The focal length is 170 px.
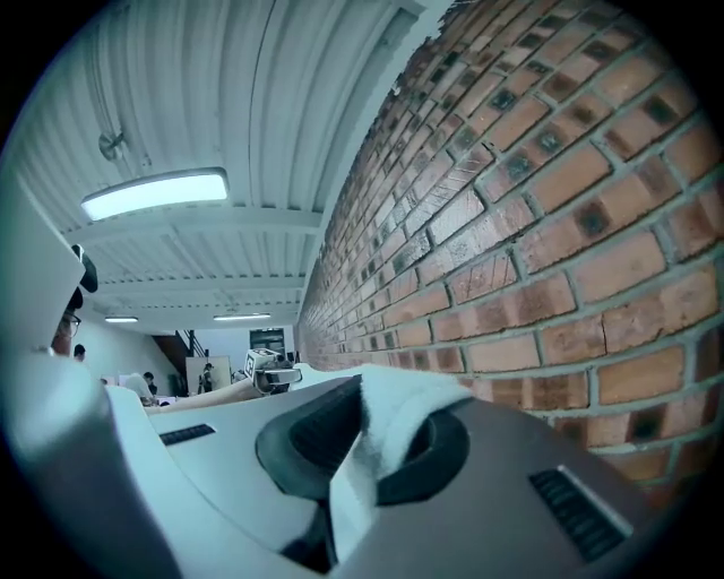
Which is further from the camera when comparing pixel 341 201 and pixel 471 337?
pixel 341 201

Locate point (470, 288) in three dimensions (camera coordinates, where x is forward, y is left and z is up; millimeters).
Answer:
(256, -170, 9)

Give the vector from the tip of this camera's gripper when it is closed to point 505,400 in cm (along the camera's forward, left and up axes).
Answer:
(8.1, -21.4, -10.6)

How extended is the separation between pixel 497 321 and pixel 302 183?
1.508 meters

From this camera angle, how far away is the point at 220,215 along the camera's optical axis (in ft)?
3.674

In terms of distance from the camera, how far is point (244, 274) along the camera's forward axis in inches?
90.07

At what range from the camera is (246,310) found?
3454mm

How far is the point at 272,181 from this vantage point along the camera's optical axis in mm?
1084

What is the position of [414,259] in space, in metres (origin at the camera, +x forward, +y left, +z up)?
(0.375, -0.110, 0.078)

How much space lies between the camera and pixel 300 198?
131.5cm

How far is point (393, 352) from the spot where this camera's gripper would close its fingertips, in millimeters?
377

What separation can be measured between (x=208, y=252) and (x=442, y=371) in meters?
2.527

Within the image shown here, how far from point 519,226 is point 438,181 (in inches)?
7.51

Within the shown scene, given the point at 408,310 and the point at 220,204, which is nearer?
the point at 408,310

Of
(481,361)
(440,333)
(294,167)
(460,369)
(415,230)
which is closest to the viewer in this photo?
(481,361)

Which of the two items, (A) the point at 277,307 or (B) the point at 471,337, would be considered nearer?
(B) the point at 471,337

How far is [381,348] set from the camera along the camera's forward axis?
20.15 inches

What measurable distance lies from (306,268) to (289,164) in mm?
1668

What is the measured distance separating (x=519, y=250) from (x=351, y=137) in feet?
3.182

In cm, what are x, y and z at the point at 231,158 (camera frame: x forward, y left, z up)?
(80.0, 91.9, 92.4)

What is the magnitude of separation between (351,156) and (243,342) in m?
6.688

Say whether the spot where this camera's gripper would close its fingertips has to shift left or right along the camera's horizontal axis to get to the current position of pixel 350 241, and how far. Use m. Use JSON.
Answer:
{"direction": "left", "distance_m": 0.063}

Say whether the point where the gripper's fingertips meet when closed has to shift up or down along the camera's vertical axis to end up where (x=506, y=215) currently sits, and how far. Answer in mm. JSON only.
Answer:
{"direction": "up", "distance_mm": 166}

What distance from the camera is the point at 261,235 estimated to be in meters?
1.626

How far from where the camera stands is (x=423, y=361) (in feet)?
1.153

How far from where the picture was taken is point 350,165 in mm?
722

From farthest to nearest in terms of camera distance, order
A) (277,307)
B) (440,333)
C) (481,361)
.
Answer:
(277,307), (440,333), (481,361)
